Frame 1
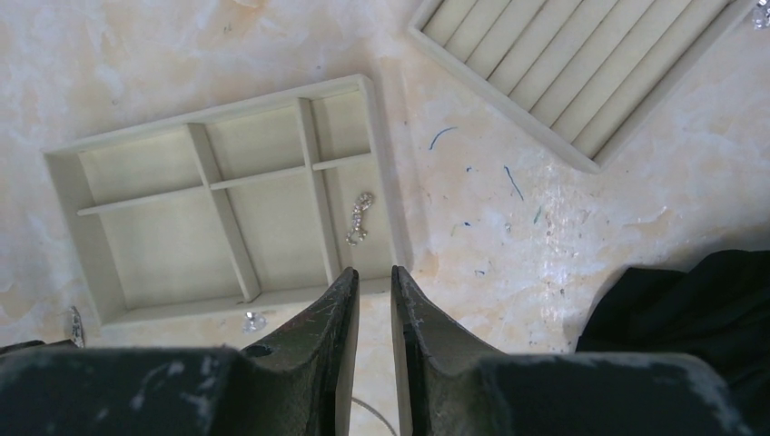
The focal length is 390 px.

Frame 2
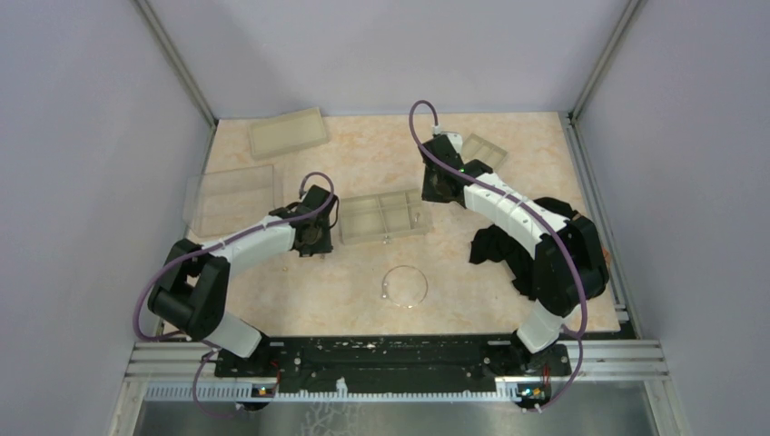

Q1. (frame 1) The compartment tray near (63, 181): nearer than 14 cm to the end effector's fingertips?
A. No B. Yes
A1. A

